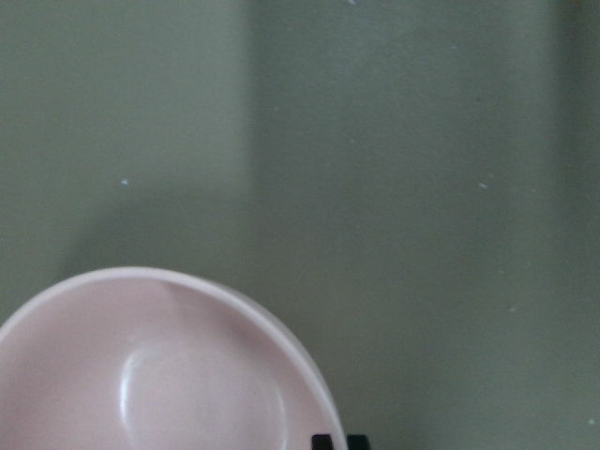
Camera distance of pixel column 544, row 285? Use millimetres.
170
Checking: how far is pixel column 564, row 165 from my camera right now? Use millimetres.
168
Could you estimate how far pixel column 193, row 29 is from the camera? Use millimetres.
184
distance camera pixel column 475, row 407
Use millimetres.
175
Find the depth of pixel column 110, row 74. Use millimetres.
189
